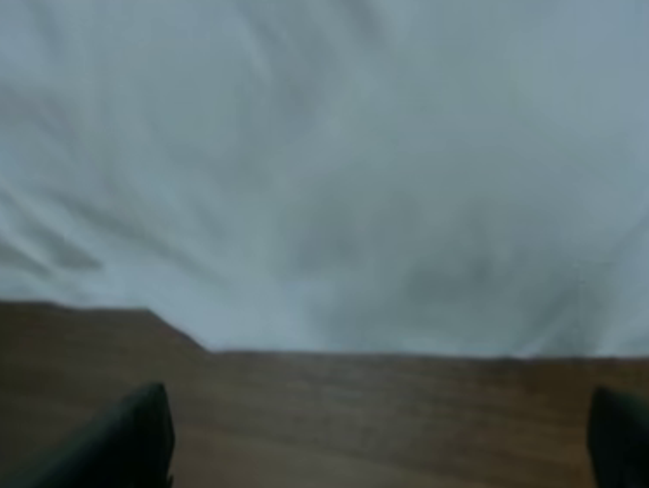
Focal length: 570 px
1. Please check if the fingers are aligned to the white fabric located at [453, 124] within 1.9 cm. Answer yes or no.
No.
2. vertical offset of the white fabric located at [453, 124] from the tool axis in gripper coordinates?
Up 4.0 cm.
